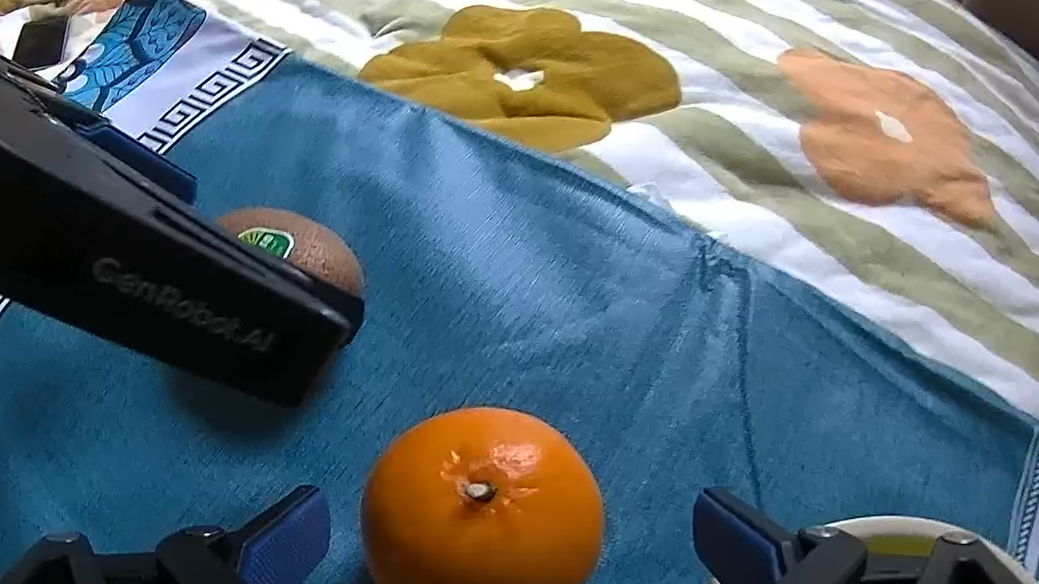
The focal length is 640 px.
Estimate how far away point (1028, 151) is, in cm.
61.0
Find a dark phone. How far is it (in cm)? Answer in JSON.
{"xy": [41, 43], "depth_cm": 61.9}
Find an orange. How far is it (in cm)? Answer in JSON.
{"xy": [482, 522], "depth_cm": 14.2}
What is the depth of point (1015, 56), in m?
0.721
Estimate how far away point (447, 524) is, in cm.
14.3
